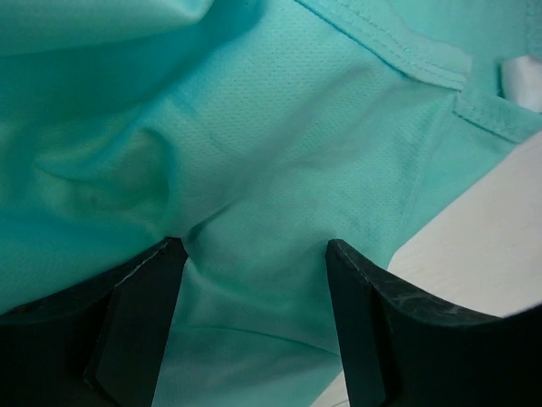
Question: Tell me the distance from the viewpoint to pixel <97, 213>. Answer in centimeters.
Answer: Roughly 12.2 cm.

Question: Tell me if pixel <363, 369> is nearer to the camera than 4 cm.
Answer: No.

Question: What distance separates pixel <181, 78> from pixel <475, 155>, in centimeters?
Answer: Roughly 13.5 cm.

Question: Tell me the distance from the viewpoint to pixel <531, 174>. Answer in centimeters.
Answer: Roughly 17.7 cm.

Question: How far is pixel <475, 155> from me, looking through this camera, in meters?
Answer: Roughly 0.165 m.

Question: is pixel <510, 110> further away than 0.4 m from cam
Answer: No.

